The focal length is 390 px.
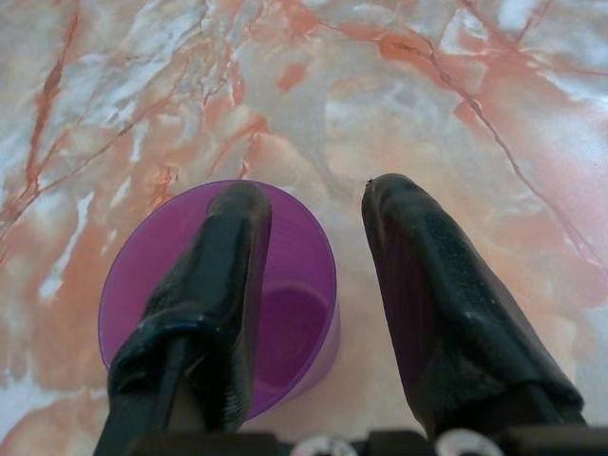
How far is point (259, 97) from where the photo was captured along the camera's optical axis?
0.259 m

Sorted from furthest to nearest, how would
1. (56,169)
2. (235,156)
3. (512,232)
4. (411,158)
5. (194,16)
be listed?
(194,16) → (56,169) → (235,156) → (411,158) → (512,232)

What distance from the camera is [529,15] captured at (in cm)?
23.2

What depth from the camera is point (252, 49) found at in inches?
11.23

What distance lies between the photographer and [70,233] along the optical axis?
0.810 feet

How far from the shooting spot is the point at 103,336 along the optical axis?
0.114 metres

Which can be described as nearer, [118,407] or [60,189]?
[118,407]

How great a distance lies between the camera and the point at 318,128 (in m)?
0.233

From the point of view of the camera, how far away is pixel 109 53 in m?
0.331

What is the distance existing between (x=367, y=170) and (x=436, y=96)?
6.3cm

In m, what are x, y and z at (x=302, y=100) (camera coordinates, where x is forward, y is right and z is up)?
(0.248, 0.000, 0.079)

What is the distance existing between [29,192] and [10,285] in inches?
2.85

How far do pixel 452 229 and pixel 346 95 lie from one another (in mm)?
186

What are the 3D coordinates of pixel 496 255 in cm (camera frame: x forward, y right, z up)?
(17.2, 8.7, -1.5)

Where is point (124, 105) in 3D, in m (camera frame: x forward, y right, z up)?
(0.293, -0.137, 0.090)

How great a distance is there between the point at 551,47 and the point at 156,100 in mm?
262

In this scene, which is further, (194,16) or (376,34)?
(194,16)

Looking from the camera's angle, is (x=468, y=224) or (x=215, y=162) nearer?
(x=468, y=224)

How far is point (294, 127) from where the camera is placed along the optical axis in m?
0.239

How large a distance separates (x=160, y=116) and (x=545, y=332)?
266 millimetres

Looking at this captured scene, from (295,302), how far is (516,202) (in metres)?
0.115

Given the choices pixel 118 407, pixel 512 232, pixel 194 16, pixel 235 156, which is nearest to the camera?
pixel 118 407

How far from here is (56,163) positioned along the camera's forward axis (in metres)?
0.282
